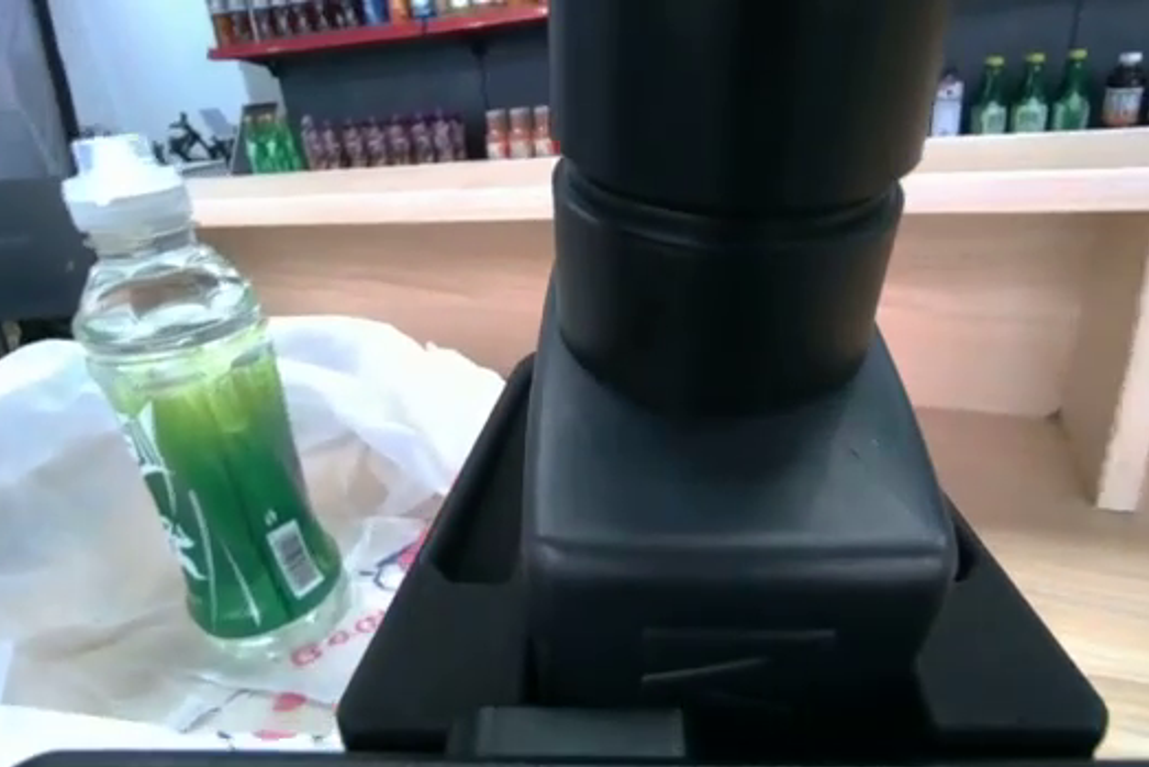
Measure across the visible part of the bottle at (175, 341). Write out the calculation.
Real size ≈ 21.2 cm
Edges: (101, 161), (301, 642)
Apparent size = sqrt((301 - 101)^2 + (642 - 161)^2) = 521 px
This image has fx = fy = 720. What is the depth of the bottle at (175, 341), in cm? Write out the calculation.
Depth = focal length * real size / apparent size = 720 * 21.2 / 521 = 29.3 cm
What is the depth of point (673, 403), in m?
0.069
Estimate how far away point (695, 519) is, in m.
0.062
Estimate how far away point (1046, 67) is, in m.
1.595
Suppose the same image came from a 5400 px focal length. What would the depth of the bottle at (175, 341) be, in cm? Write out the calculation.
Depth = focal length * real size / apparent size = 5400 * 21.2 / 521 = 219.7 cm
